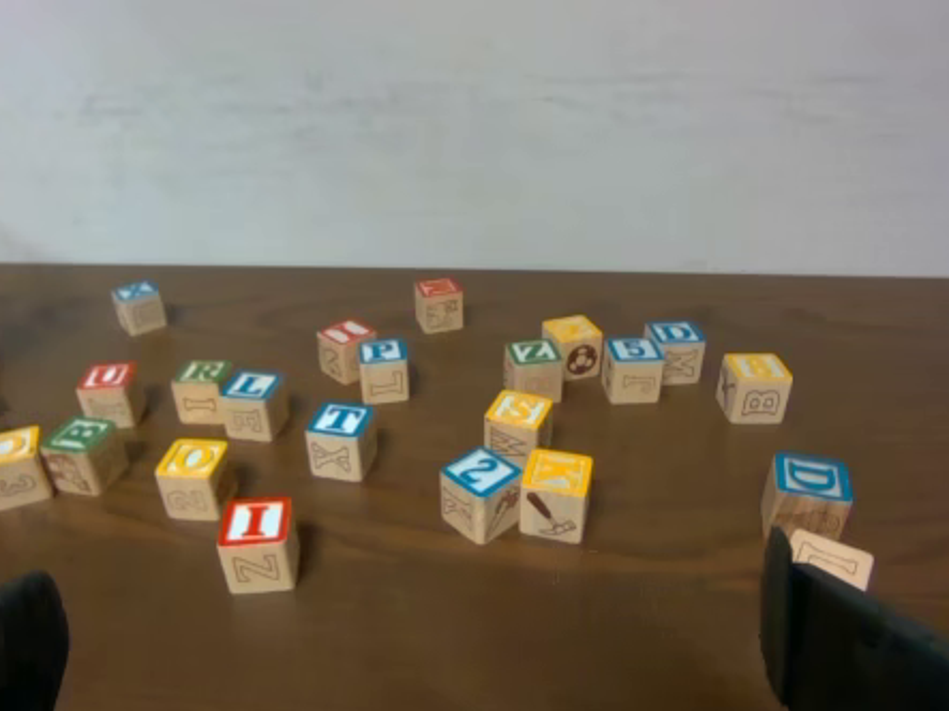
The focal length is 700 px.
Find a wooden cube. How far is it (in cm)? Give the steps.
Position in the image: (260, 549)
Edges: (256, 499), (261, 593)
Apparent size = sqrt((261 - 256)**2 + (593 - 499)**2) = 94 px
True size ~ 4.1 cm
Depth = focal length * true size / apparent size = 700 * 4.1 / 94 = 30.5 cm
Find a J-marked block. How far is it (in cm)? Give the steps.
Position in the image: (480, 480)
Edges: (479, 448), (479, 542)
Apparent size = 542 - 448 = 94 px
True size ~ 4.5 cm
Depth = focal length * true size / apparent size = 700 * 4.5 / 94 = 33.5 cm
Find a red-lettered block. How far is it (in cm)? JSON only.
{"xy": [108, 388], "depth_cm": 41.4}
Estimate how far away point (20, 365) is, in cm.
51.2
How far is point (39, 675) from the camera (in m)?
0.087
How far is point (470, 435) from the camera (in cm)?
40.4
